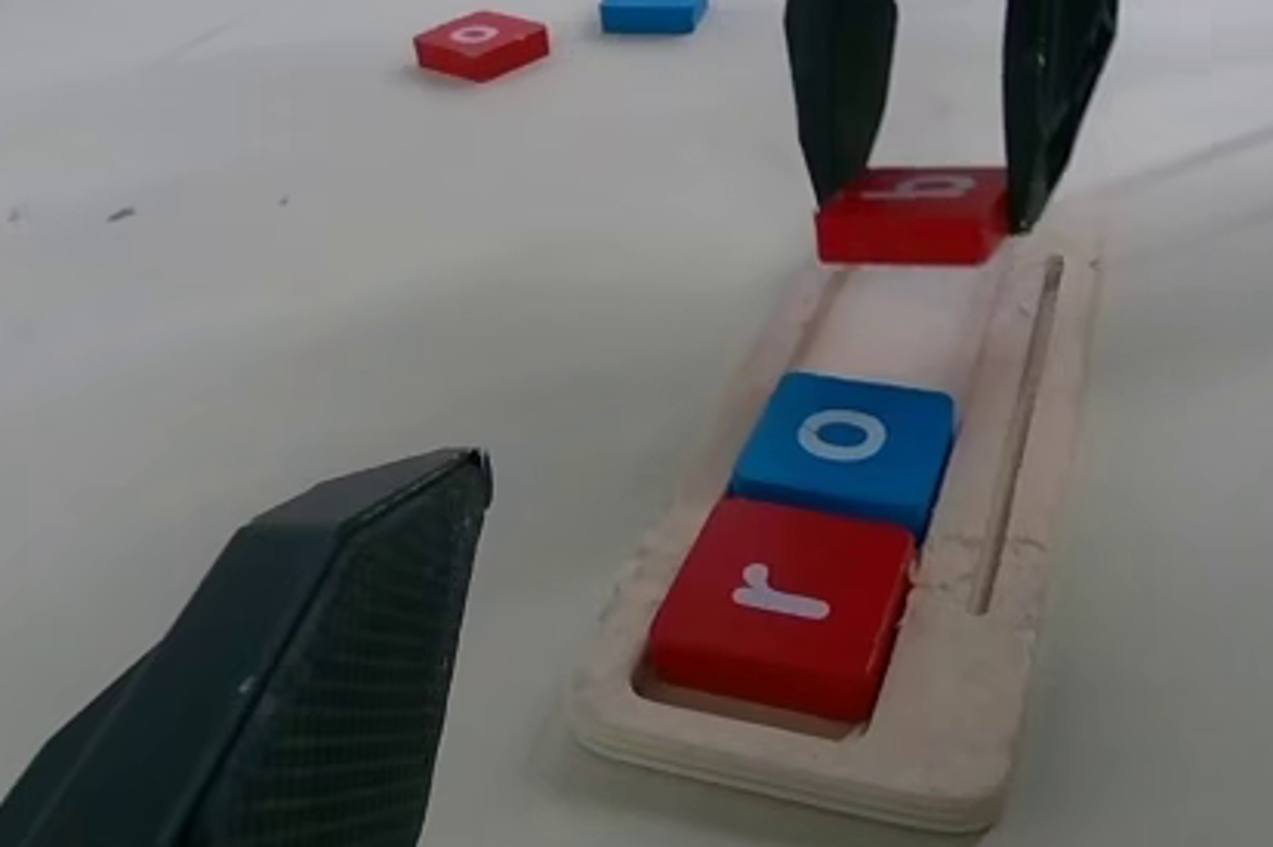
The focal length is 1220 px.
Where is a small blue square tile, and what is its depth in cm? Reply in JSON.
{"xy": [849, 448], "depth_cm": 18.3}
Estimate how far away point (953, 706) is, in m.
0.147
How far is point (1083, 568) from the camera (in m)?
0.179
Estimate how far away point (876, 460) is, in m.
0.180
